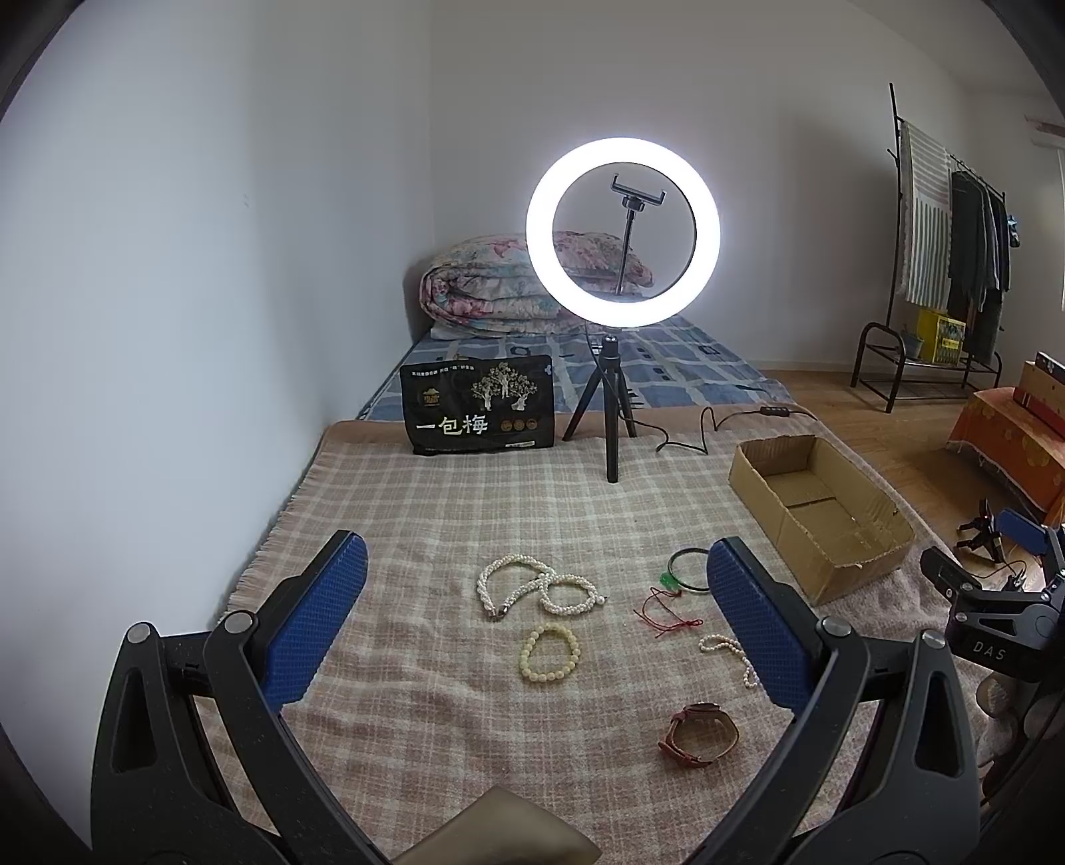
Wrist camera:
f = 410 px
**Which is at less depth: the folded quilt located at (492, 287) or the black bag?**
The black bag

**Which is at less depth: the plaid blanket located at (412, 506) or the brown leather watch?**
The brown leather watch

**What is the Euclidean distance between the folded quilt and the brown leather watch located at (699, 732)? In cm, please.**
122.0 centimetres

